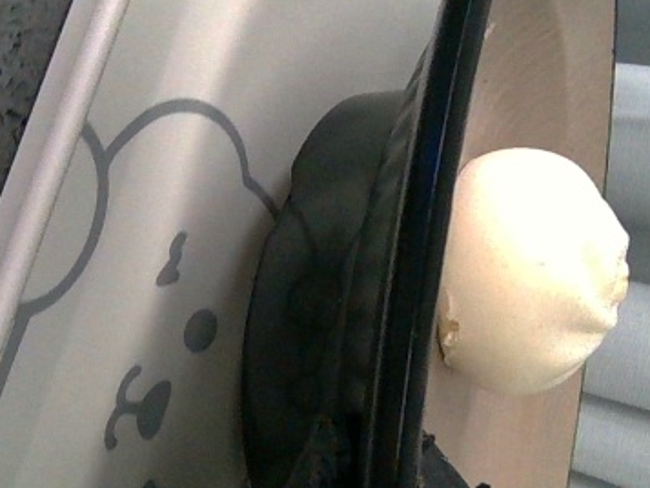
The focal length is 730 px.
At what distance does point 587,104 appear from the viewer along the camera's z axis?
0.731 feet

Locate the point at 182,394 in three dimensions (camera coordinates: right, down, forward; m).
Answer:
(-0.028, 0.030, 0.141)

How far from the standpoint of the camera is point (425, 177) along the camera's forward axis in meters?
0.07

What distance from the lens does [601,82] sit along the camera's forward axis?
0.22m

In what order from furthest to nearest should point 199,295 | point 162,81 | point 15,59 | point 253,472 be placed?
1. point 253,472
2. point 199,295
3. point 162,81
4. point 15,59

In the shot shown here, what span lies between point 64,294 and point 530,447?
186mm

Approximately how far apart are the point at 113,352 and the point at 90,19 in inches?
2.12

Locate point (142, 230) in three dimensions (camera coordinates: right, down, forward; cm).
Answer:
(-3.1, -0.2, 12.1)

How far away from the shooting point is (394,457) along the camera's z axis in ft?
0.24

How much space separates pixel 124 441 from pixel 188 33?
0.238ft

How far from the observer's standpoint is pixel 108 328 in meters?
0.12

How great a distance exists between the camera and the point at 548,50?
0.648 ft

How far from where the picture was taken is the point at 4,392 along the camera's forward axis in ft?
0.33

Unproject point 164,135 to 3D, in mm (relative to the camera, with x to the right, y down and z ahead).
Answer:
(-27, -18, 122)

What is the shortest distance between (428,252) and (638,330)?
1.004ft

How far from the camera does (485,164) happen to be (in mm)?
152

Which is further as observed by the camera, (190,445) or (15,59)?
(190,445)

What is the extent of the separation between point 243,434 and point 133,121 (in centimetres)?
7.8

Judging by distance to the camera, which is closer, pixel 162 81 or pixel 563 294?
pixel 162 81

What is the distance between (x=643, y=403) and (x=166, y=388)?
0.27 meters

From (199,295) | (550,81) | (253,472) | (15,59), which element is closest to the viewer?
(15,59)

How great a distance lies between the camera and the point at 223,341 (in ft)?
0.49

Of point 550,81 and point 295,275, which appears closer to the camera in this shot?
point 295,275
